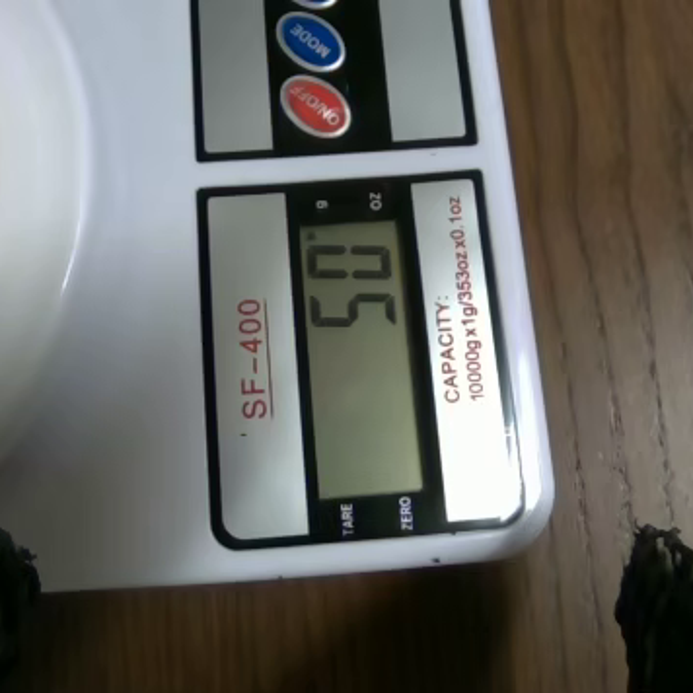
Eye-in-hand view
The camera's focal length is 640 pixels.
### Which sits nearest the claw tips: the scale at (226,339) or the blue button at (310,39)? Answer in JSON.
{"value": "scale"}

